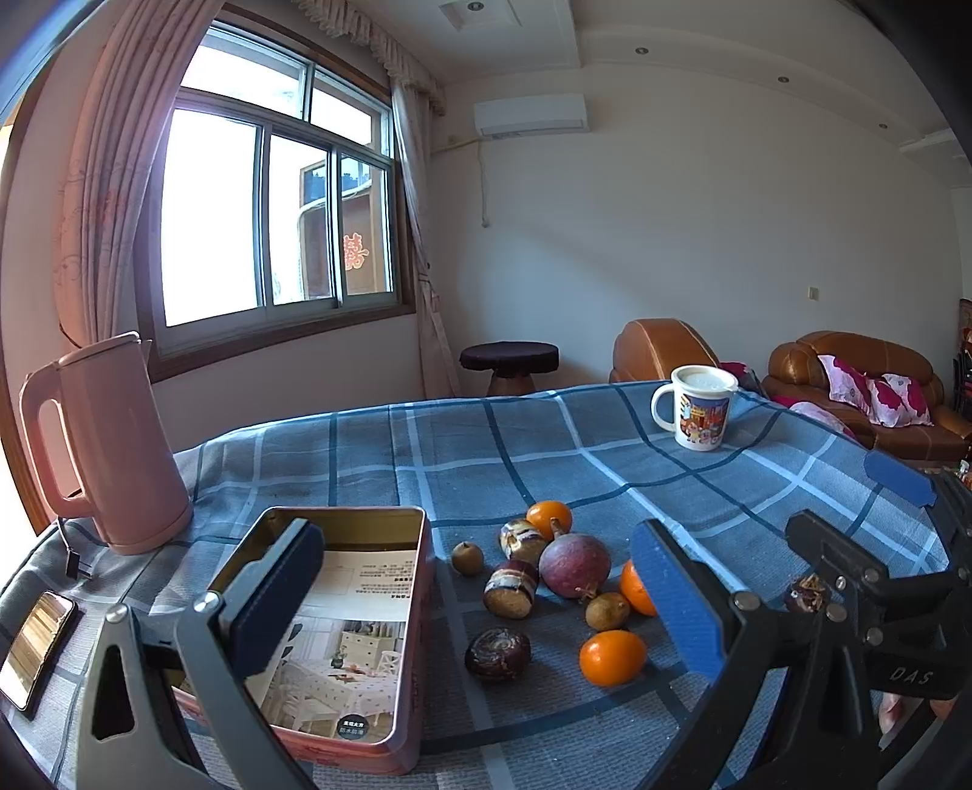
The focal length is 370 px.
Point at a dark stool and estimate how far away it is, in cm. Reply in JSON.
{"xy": [511, 363], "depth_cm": 208.6}
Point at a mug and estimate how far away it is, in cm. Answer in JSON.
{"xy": [703, 391], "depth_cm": 40.1}
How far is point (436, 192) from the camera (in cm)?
235.3
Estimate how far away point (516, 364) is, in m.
2.090
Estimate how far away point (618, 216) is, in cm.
207.7
